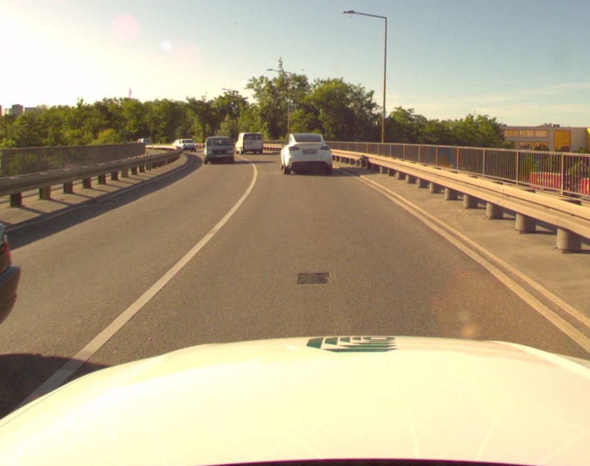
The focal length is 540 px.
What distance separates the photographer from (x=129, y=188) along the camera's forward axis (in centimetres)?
1678

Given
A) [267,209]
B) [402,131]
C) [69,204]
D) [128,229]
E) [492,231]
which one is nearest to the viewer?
[492,231]

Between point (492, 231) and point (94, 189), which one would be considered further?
point (94, 189)

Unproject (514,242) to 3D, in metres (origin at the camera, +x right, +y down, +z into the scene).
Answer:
(2.85, 0.14, 6.90)

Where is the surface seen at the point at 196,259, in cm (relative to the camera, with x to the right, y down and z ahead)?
(-120, 30, 702)

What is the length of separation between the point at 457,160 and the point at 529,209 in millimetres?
13187

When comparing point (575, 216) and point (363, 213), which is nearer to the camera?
point (575, 216)

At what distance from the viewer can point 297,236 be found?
8339 millimetres

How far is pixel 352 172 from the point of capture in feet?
69.1

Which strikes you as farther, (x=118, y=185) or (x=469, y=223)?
(x=118, y=185)

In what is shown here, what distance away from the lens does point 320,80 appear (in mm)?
69203

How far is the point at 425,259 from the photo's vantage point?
6.63m

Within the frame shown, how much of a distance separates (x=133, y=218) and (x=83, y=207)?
243cm

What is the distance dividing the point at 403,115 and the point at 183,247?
6874cm

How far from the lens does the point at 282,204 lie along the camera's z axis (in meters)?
12.2

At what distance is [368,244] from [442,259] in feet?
4.06

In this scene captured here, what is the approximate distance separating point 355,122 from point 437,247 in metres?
61.4

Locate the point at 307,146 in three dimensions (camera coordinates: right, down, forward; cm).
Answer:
(48, -318, 2010)

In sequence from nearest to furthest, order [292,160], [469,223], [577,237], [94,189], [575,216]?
1. [575,216]
2. [577,237]
3. [469,223]
4. [94,189]
5. [292,160]

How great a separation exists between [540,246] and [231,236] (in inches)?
175

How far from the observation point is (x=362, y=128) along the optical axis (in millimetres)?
58119

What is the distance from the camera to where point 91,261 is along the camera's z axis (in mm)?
7088

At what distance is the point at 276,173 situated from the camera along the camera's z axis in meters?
21.5
